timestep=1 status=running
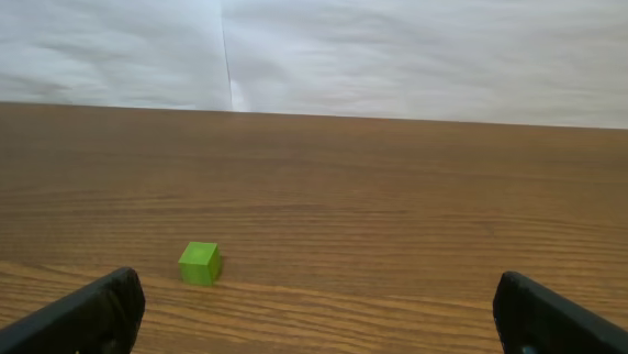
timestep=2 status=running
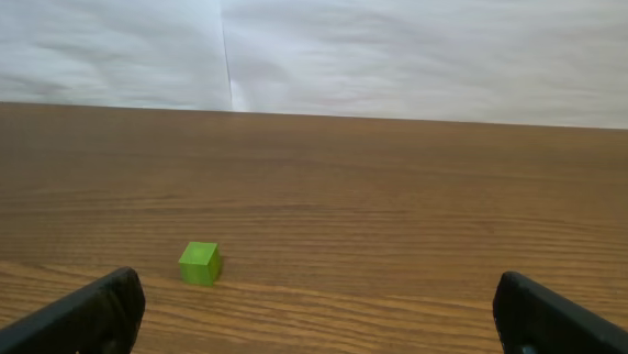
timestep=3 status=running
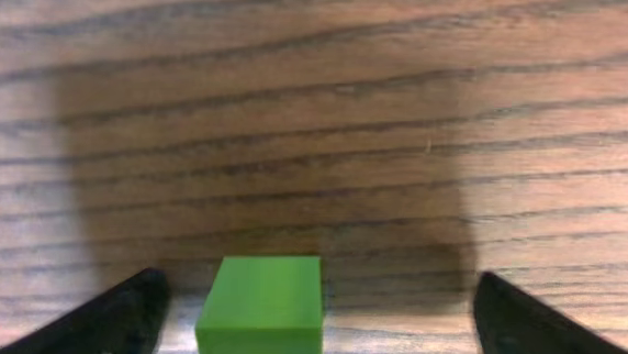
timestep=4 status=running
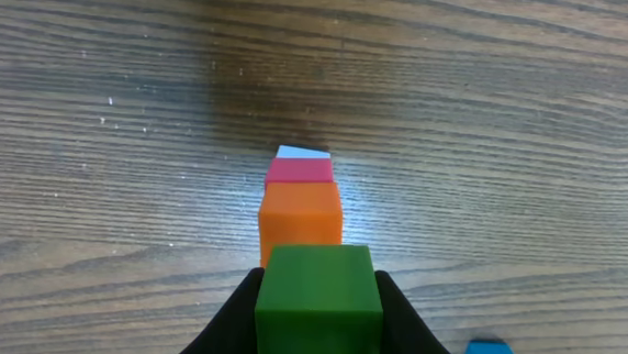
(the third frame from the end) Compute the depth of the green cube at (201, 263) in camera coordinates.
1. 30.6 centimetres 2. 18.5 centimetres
1.
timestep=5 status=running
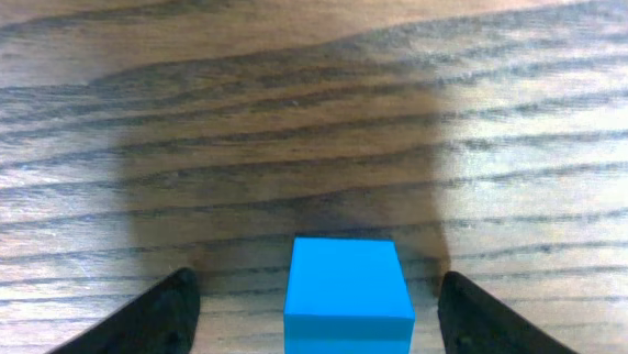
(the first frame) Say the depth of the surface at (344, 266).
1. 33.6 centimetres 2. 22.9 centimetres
1.
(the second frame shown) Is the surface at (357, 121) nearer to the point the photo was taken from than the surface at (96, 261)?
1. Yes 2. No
2.
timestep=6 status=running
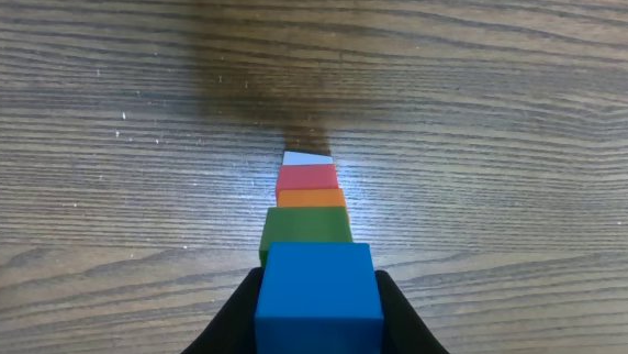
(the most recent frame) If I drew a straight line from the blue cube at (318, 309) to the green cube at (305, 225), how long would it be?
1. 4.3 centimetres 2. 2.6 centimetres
1.
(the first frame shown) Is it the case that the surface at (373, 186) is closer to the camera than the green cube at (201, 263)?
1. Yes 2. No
2.
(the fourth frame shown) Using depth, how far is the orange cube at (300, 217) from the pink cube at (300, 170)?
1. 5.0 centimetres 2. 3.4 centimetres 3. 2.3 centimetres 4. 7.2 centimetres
2.
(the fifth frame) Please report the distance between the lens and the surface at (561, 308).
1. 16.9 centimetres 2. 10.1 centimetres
2.
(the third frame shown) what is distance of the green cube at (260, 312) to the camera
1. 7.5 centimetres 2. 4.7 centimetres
1.
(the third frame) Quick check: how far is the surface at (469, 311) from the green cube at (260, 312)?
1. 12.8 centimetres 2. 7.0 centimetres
2.
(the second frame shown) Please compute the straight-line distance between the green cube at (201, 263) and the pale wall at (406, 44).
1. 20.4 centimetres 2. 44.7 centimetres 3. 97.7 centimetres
2.
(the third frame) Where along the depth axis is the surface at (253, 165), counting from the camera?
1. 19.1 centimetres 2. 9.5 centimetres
2.
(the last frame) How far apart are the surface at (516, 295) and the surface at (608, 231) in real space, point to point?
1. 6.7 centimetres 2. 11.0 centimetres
1.
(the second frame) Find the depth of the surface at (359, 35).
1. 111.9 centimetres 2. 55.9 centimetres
2.
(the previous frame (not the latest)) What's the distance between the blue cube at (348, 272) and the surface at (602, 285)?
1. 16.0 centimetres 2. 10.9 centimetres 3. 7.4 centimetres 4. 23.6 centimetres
3.
